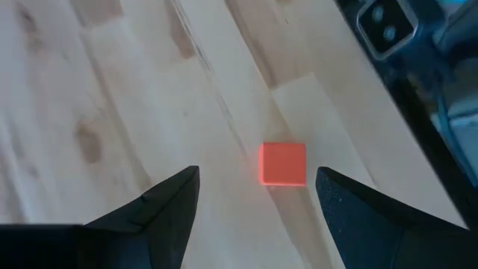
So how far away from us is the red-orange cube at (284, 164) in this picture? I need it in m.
0.167 meters

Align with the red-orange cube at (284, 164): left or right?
right

